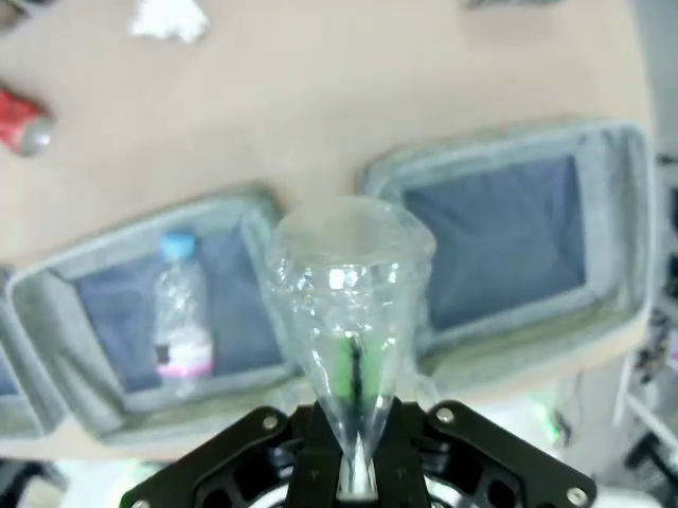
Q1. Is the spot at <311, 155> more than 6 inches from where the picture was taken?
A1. Yes

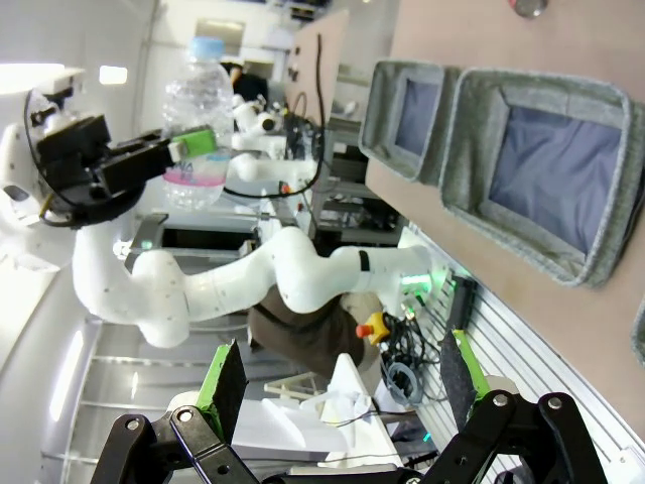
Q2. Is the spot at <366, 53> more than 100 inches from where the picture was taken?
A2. No

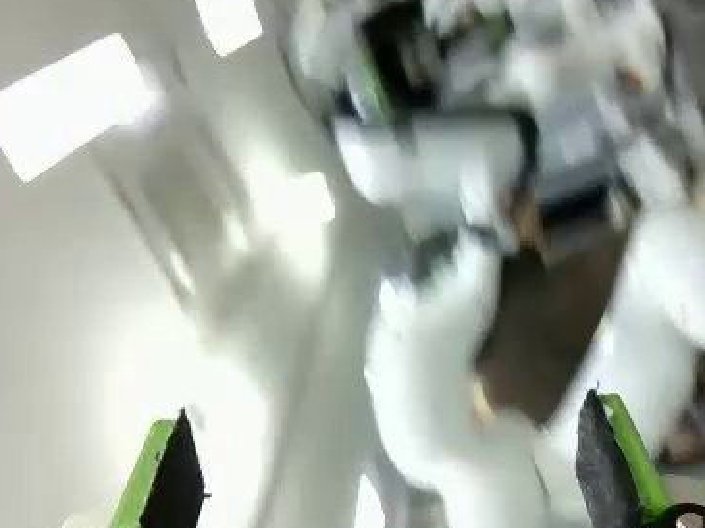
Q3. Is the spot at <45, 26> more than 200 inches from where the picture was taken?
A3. No

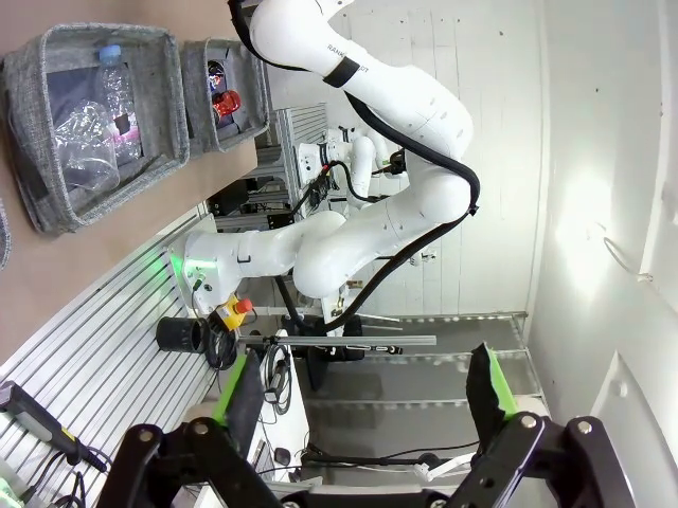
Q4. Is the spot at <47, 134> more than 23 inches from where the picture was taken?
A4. No

